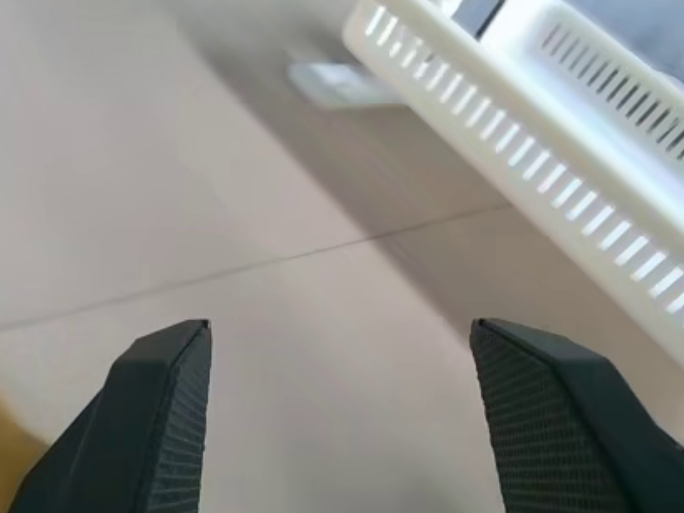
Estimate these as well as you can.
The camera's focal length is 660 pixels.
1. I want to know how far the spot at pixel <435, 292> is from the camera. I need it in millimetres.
Approx. 351 millimetres
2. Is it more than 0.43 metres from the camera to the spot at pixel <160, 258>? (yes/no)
No
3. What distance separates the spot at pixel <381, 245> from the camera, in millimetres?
Approx. 361 millimetres
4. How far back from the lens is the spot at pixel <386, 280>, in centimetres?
Approx. 34 centimetres
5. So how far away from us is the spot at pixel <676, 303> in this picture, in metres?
Approx. 0.29 metres
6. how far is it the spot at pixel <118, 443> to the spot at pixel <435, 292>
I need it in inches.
Approx. 12 inches
